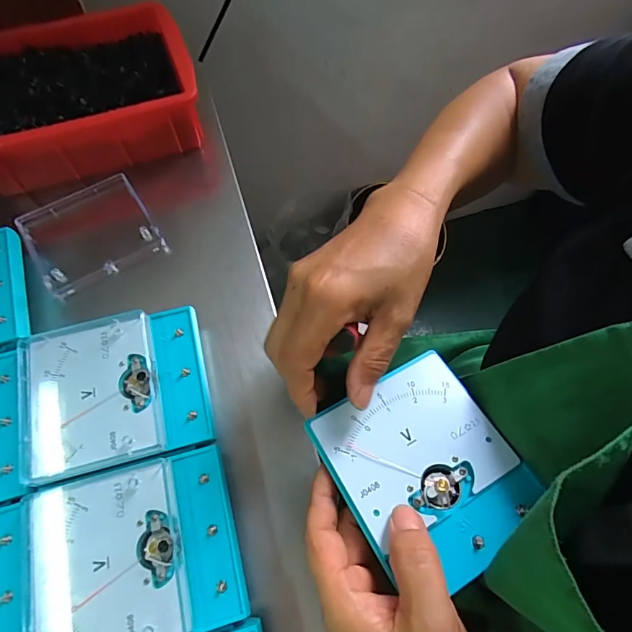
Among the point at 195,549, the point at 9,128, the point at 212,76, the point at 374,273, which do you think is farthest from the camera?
the point at 212,76

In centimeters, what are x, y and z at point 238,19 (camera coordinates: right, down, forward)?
(-10.3, -39.3, 56.2)

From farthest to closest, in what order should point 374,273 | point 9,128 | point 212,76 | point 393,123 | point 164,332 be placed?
point 393,123 > point 212,76 > point 9,128 > point 164,332 > point 374,273

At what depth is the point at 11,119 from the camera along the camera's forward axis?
35.7 cm

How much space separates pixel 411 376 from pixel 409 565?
0.107m

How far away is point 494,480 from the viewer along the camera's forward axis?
225mm

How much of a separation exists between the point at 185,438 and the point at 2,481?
11.1cm

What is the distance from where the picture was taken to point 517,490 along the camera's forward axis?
224 mm

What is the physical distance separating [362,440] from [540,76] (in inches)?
10.83

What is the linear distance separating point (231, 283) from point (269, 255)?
611 mm

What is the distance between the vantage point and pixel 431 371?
0.261 m

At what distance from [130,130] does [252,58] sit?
0.356 m

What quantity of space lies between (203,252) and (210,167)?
3.72 inches

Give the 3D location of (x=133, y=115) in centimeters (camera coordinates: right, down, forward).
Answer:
(-15.1, -16.5, 34.9)

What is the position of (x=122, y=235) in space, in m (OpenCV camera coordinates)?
(-0.203, -0.084, 0.442)

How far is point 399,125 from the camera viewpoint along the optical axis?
2.749 feet

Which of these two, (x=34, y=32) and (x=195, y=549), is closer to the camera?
(x=195, y=549)

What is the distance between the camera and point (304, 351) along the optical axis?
0.215 m

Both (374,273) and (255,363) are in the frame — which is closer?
(374,273)

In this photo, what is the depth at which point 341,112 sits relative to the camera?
0.766 meters

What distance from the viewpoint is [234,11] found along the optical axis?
55.1cm

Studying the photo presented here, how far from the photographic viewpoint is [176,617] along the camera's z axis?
22.7 centimetres

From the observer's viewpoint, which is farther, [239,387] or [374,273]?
[239,387]
